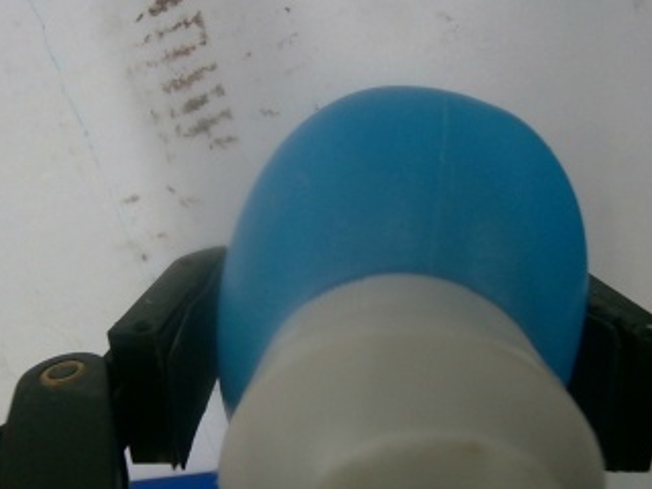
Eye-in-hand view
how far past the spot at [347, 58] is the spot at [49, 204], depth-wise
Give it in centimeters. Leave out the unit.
3.5
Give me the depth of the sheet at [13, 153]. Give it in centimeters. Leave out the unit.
23.0
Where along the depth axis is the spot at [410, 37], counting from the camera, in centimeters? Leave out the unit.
19.6
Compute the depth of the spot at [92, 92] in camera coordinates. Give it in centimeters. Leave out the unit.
21.7
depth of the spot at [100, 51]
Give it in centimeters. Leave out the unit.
21.1
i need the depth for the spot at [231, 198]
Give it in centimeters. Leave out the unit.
22.6
